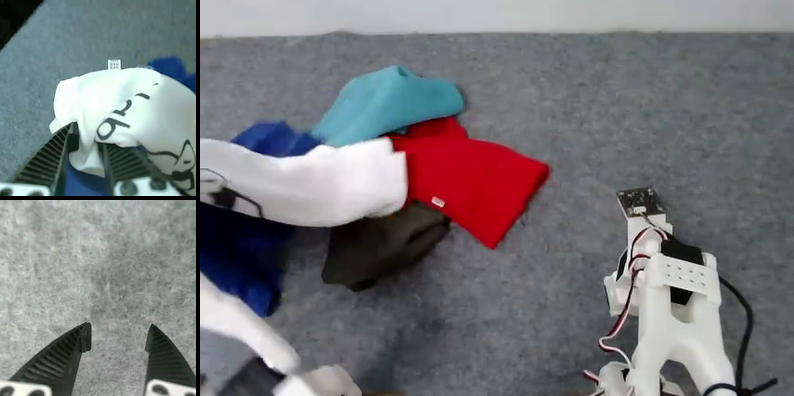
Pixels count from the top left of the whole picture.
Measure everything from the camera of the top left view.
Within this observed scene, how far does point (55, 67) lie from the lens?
35.8 centimetres

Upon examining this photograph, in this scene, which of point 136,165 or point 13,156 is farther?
point 13,156

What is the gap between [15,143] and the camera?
1.064ft

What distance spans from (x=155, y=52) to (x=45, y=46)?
8.49 inches

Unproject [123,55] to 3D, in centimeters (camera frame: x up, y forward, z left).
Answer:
(8.1, 35.2, -4.9)

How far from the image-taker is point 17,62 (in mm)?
368

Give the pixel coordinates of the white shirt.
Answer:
[140,110]

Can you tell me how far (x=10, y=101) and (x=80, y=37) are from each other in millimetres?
184

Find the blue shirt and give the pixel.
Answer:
(173, 67)

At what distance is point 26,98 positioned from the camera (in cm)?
34.6

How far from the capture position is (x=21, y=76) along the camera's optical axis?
359mm

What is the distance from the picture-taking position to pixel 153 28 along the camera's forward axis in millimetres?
360

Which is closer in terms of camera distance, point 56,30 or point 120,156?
point 120,156

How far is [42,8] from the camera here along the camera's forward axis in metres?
0.397

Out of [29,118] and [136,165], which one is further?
[29,118]

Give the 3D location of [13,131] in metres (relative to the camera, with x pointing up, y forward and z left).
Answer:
(-0.061, 0.330, 0.152)

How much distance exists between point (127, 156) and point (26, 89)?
301 millimetres

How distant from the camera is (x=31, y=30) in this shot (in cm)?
38.4

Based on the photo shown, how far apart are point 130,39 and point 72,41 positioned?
0.114m
